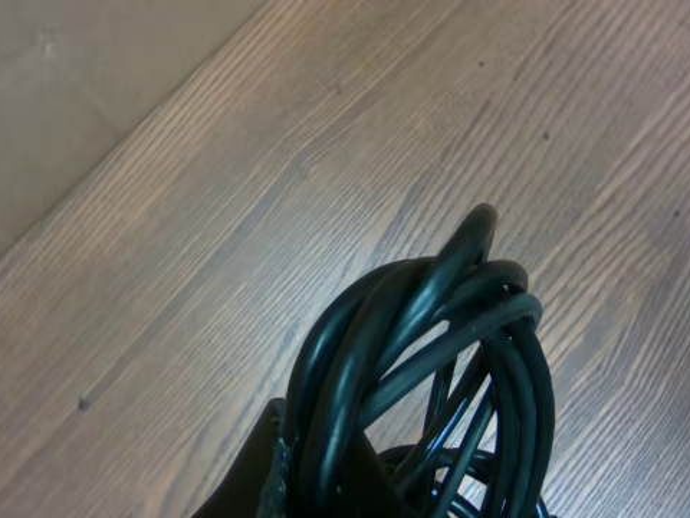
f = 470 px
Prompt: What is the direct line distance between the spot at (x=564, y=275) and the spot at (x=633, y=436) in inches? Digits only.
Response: 4.7

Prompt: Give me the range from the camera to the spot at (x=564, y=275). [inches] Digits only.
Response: 14.5

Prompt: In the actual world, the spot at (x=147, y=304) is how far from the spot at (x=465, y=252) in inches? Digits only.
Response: 14.2

